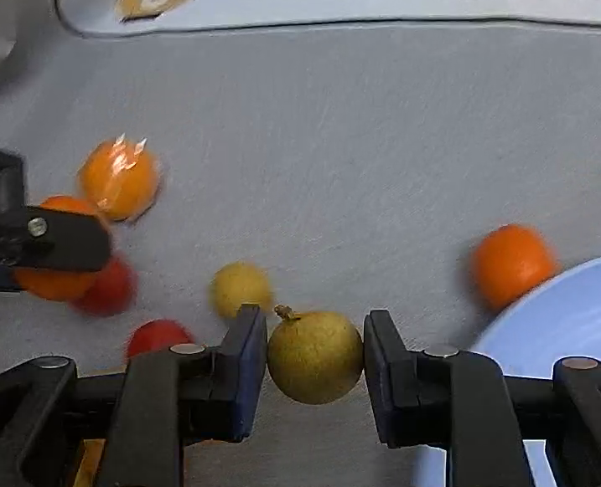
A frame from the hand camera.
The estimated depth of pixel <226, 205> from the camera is 310 millimetres.
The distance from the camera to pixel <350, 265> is 280 millimetres.
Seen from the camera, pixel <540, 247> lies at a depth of 239 millimetres.
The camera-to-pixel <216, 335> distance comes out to 267 millimetres.
